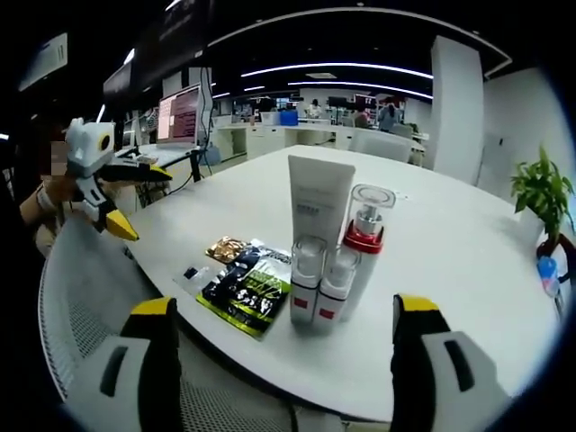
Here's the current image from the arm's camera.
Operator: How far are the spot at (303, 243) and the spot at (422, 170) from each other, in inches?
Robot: 40.1
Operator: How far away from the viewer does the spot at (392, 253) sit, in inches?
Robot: 12.3
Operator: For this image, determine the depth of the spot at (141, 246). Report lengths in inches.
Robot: 13.1
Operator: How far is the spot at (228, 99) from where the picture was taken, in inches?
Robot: 188.6
